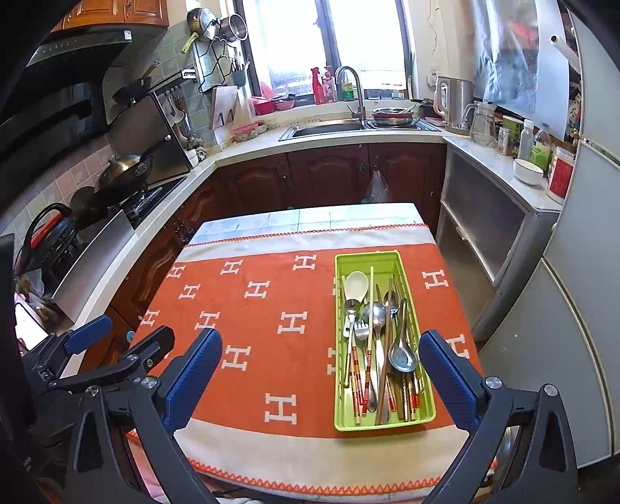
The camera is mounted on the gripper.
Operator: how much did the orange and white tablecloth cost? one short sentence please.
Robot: i can't tell what it cost from a photo.
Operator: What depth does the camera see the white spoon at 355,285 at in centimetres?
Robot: From where the picture was taken, the white spoon at 355,285 is about 42.4 cm away.
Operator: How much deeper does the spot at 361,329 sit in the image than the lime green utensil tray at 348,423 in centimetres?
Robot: From the viewpoint, the spot at 361,329 is farther than the lime green utensil tray at 348,423 by approximately 9.3 cm.
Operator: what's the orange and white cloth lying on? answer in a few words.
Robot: on the table
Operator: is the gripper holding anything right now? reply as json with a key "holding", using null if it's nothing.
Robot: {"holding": null}
